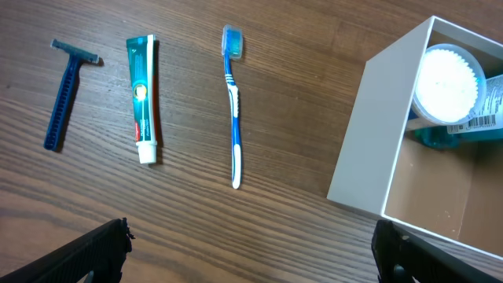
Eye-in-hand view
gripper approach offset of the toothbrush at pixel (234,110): 20.3cm
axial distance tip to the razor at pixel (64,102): 19.4cm
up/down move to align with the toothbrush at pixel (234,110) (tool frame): down by 2.2cm
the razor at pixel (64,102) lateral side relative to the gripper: left
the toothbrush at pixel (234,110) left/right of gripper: left
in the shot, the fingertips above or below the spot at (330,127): below
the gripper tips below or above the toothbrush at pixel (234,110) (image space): below
